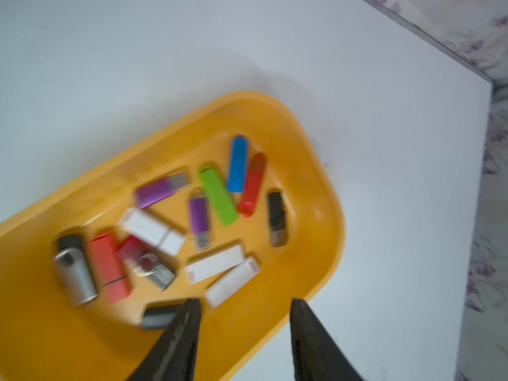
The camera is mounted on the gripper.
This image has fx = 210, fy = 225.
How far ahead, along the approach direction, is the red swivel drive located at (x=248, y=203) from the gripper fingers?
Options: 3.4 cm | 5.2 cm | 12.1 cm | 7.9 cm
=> 12.1 cm
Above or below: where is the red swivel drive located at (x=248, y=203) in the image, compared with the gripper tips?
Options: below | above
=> above
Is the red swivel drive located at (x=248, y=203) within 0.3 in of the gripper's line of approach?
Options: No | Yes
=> No
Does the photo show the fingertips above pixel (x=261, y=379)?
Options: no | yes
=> yes
